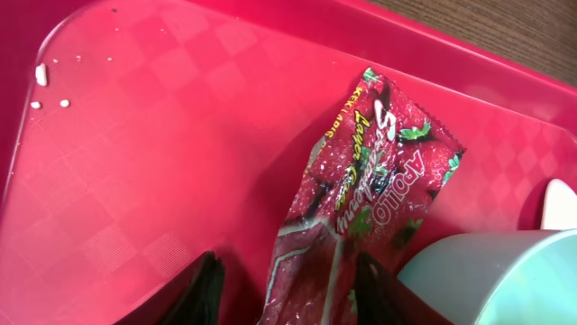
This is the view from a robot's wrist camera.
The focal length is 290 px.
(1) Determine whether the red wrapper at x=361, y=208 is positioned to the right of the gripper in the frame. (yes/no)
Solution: yes
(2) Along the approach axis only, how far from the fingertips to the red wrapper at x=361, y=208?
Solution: 1.5 centimeters
